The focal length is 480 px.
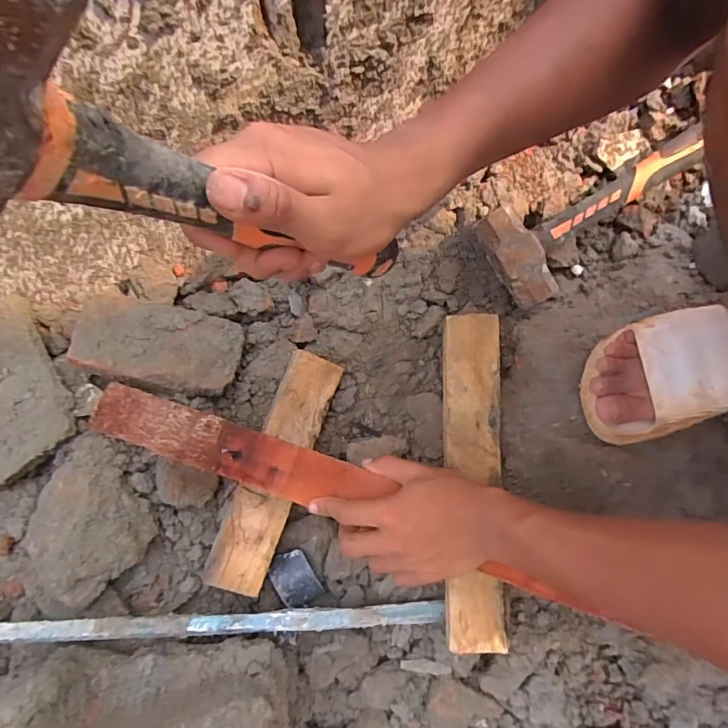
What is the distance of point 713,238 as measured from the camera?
0.550 metres

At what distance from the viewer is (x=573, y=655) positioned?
471mm

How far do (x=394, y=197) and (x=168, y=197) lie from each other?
0.368 ft

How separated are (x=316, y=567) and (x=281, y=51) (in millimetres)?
485

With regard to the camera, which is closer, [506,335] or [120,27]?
[120,27]

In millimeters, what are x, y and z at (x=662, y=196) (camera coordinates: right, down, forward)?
(354, -199, 572)

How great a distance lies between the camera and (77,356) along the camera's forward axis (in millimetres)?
476

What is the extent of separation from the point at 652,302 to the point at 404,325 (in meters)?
0.286

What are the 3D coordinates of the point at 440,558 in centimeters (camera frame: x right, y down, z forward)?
(6.4, 16.3, 40.3)

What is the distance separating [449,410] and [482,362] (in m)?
0.062

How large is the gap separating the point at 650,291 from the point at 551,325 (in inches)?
5.05

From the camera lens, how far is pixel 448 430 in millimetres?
487

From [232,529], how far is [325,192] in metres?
0.375

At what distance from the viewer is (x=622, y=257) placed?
1.859 ft

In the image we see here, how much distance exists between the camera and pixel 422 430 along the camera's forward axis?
538mm

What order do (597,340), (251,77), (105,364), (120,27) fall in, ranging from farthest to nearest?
(597,340), (105,364), (251,77), (120,27)

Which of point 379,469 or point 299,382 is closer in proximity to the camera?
point 379,469

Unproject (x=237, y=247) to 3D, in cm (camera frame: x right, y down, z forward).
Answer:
(-6.1, -5.7, 23.3)

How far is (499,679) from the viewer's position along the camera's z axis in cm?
45.7

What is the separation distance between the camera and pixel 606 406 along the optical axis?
1.581 ft

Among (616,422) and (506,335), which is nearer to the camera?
(616,422)

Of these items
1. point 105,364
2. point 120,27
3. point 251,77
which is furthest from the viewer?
point 105,364

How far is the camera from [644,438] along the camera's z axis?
0.501m
